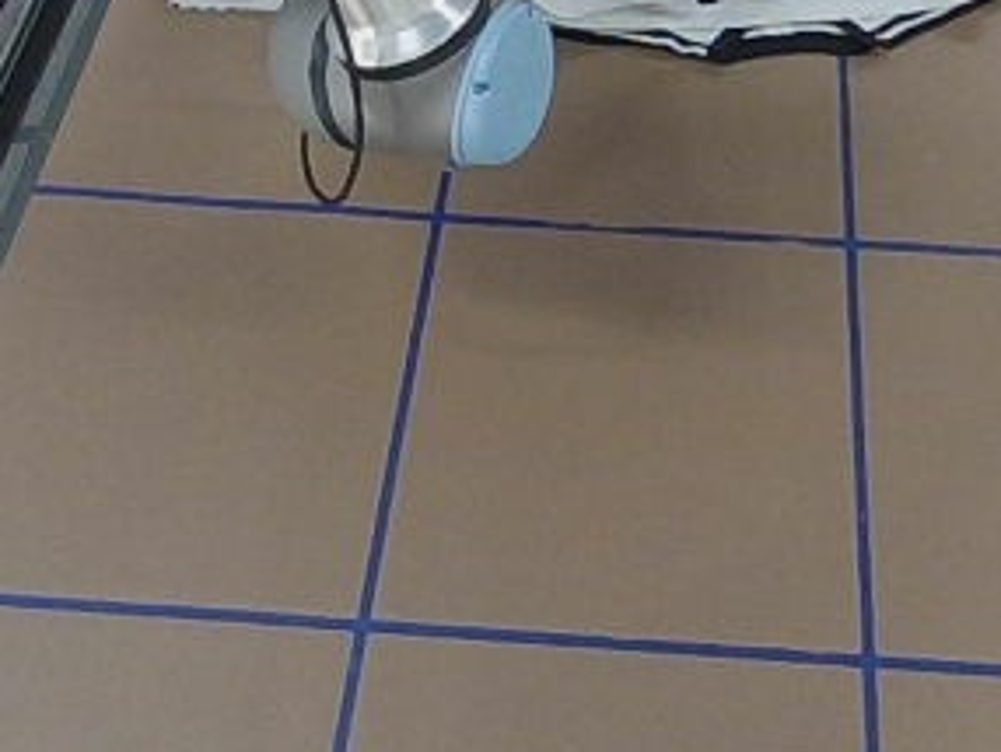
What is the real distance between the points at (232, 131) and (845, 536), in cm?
72.8
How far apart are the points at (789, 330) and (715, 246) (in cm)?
11.2
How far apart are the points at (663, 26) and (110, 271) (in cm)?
61.8
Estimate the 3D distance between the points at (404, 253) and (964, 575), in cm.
58.0
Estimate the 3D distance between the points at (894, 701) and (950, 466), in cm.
21.3
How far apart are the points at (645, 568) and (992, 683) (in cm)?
28.2
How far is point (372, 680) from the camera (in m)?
1.000
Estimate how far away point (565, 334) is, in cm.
117.9
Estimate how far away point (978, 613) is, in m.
1.031
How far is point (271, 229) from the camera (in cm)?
125.0
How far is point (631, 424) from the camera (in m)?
1.125
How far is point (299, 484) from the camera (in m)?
1.092
